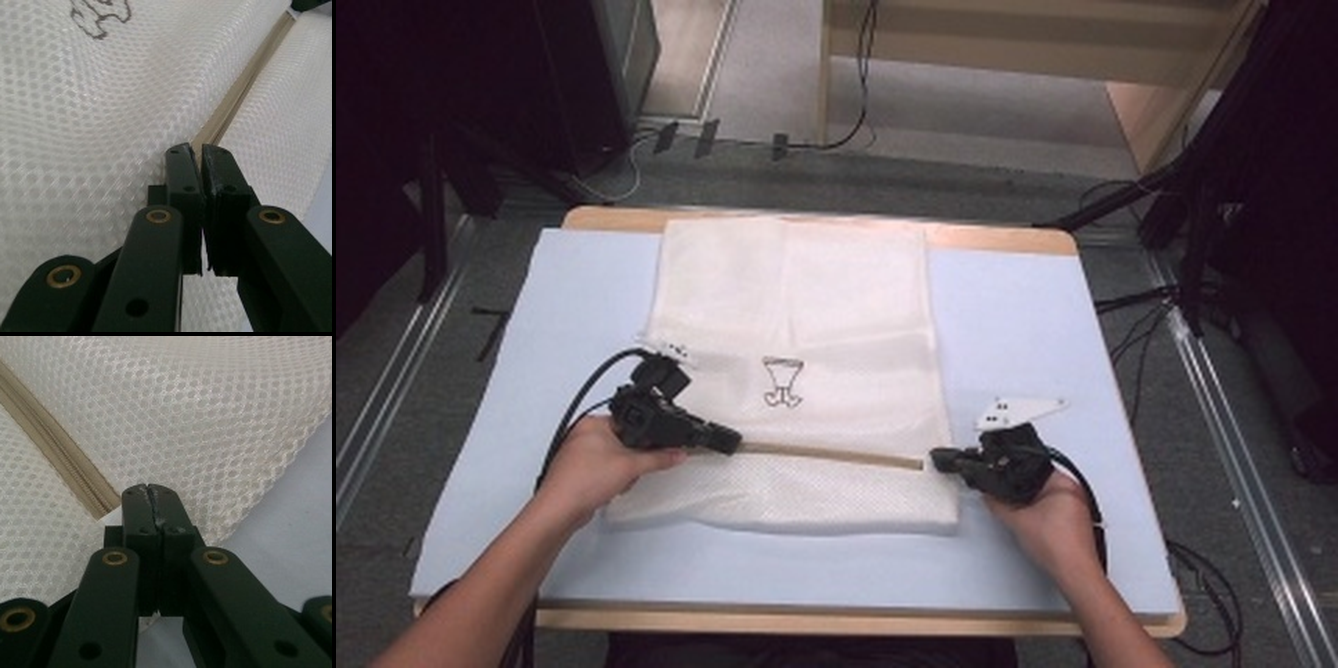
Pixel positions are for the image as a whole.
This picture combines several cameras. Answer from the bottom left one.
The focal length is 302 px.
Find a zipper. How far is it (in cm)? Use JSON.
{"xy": [38, 433], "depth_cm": 12.2}
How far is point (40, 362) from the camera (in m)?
0.128
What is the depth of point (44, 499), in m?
0.098
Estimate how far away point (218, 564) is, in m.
0.066
